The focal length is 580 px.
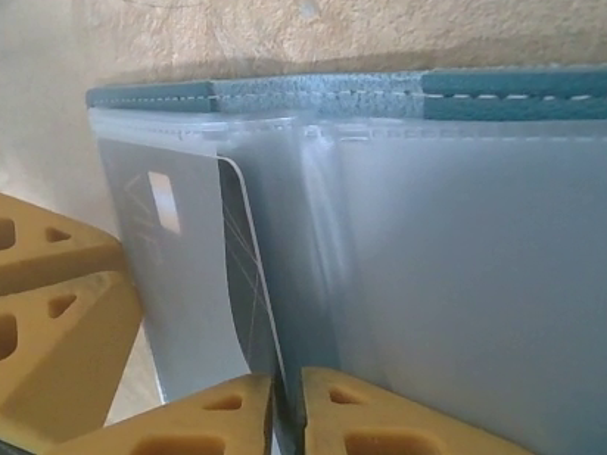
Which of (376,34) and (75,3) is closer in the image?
(376,34)

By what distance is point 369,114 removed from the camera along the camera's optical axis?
0.07 m

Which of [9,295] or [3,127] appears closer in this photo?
[9,295]

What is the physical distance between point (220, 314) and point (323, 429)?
4.4 centimetres

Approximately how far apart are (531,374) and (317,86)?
0.04 metres

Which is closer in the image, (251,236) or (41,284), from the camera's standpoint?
(251,236)

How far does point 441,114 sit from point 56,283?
0.341 ft

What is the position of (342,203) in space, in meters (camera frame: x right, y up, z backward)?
(0.005, 0.003, -0.078)

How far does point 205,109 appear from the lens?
0.10 m

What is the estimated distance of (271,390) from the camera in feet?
0.29

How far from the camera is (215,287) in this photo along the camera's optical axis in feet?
0.36

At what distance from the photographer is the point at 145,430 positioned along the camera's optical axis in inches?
2.86

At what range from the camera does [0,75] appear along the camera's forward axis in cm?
19.4

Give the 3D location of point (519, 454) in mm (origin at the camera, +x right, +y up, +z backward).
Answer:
(24, -25, -68)

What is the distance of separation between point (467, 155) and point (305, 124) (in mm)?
25

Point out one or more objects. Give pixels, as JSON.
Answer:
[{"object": "clear pocket", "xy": [523, 308]}]

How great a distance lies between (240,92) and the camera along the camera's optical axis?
0.09 meters

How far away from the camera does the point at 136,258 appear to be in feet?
0.45
